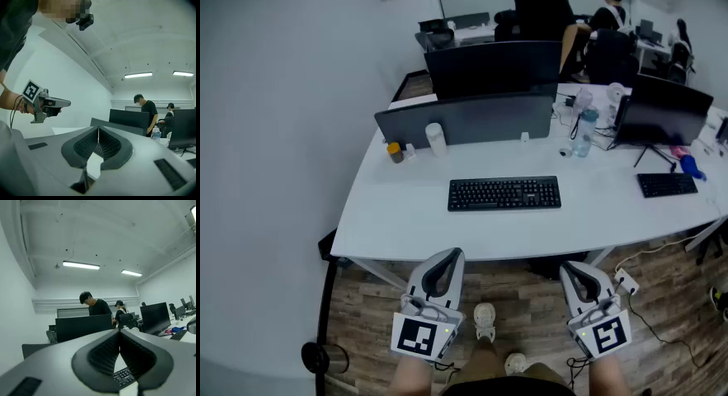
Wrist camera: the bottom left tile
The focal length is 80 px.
Q: In this image, is the spot at 145,217 over 0.62 m away from the camera?
A: Yes.
Q: In this image, is the spot at 91,281 over 2 m away from the camera?
A: Yes.
Q: In this image, is the spot at 125,301 over 5.6 m away from the camera?
A: No.
Q: In this image, is the spot at 82,259 over 1 m away from the camera?
A: Yes.
Q: In this image, is the spot at 127,238 over 6 m away from the camera?
A: No.
Q: In this image, is the spot at 51,282 over 1.6 m away from the camera?
A: Yes.
Q: From where this photo was taken, how far away is the spot at 166,219? In m, please. Tell me briefly.
A: About 1.35 m from the camera.
